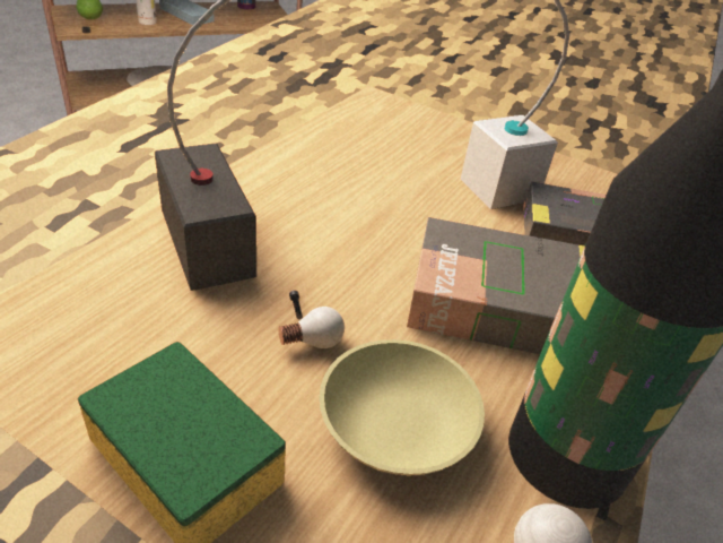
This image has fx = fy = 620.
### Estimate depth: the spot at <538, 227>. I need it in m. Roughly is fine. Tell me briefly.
It's about 0.55 m away.

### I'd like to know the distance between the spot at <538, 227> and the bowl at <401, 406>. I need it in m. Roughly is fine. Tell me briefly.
I get 0.23 m.

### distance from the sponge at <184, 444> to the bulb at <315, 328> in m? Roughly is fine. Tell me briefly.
Best guess: 0.13 m.

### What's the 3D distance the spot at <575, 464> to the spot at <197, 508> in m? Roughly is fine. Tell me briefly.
About 0.20 m.

